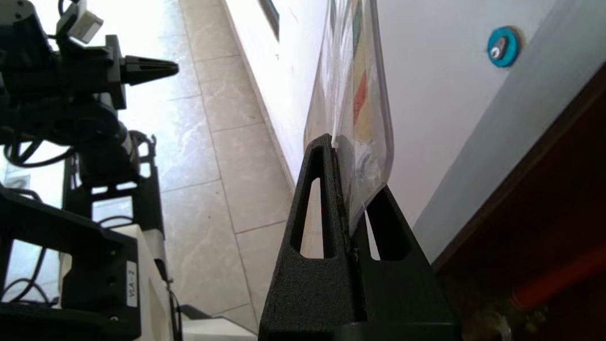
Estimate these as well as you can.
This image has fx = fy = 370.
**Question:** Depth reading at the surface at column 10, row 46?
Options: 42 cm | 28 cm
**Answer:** 42 cm

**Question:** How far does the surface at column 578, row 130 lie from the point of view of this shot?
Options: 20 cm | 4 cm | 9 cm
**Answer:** 20 cm

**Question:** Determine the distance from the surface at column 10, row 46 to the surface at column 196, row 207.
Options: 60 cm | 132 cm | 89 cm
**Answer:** 132 cm

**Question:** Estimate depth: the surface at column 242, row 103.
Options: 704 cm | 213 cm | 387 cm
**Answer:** 213 cm

